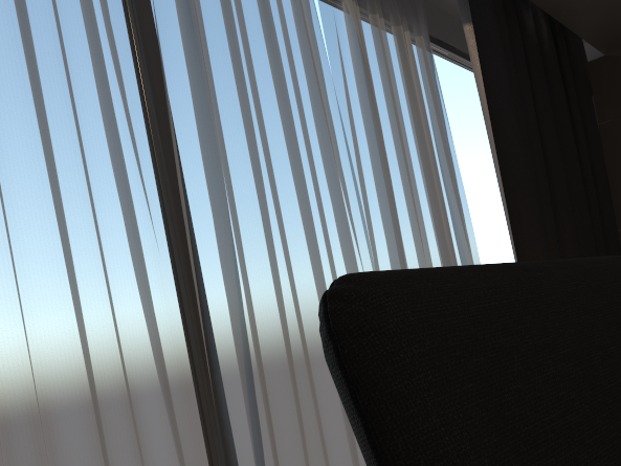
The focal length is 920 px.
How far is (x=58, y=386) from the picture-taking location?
7.42 ft

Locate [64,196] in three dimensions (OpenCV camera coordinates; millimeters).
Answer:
(-600, -88, 2449)

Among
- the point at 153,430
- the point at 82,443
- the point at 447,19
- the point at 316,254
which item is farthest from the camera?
the point at 447,19

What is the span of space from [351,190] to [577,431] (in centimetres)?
324

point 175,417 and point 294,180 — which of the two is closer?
point 175,417

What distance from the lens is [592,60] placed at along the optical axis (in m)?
5.98

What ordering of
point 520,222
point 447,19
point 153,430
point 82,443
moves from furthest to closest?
point 447,19 > point 520,222 > point 153,430 > point 82,443

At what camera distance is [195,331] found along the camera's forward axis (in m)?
2.67

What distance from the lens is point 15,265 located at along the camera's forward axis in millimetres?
2291

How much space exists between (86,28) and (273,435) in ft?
4.12

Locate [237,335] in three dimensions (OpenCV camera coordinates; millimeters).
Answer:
(-210, 301, 2767)

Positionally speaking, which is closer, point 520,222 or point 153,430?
point 153,430

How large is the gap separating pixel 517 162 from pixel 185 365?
2.16 metres

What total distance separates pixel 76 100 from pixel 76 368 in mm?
724

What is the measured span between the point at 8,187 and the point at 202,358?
69 cm

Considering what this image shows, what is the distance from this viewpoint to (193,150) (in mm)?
2872

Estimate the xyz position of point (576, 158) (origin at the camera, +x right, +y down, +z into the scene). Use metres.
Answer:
(1.47, -0.42, 5.00)

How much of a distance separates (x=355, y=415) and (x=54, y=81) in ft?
7.53

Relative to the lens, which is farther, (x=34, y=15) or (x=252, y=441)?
(x=252, y=441)

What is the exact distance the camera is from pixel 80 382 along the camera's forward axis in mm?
2261

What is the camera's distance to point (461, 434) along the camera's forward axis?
0.33m

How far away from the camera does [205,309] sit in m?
2.79

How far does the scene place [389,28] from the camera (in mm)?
4290
